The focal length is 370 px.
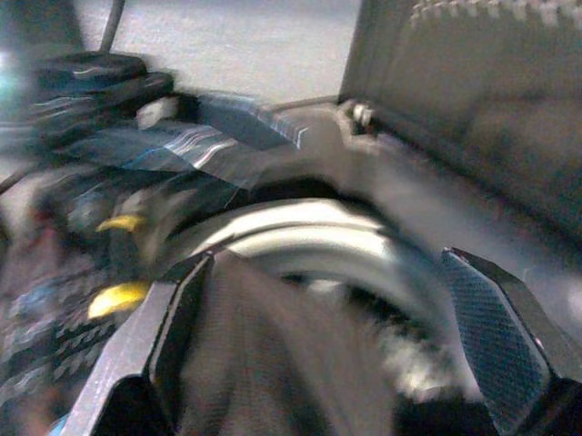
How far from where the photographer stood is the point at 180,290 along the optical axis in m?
0.086

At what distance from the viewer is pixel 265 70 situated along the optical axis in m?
0.564

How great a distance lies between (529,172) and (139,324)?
1.093ft

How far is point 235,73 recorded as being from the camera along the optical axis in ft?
1.798

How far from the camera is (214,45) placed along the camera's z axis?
515 mm

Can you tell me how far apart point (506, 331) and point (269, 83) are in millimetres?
557

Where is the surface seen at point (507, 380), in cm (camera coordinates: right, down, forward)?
(4.5, 3.5, 7.6)

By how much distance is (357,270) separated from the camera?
49.8 cm

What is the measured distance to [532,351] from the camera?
6.9 cm

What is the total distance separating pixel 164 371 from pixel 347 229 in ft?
1.387

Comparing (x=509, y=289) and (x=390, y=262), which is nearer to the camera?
(x=509, y=289)

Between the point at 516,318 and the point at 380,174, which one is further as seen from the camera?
the point at 380,174

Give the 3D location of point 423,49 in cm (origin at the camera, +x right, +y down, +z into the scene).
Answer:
(13.8, -17.2, 38.4)

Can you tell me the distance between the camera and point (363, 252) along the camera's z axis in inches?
19.03

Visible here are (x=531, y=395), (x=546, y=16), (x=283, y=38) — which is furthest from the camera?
(x=283, y=38)

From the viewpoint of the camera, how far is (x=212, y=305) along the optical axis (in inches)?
4.10

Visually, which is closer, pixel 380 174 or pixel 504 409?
pixel 504 409

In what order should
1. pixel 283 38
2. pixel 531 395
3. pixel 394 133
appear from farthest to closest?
pixel 283 38 → pixel 394 133 → pixel 531 395

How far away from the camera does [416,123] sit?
16.29 inches

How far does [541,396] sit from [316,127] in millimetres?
414

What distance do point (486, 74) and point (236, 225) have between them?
0.306 metres

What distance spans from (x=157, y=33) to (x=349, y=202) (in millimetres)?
335

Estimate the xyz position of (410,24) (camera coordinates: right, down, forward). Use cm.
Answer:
(12.7, -20.2, 39.2)
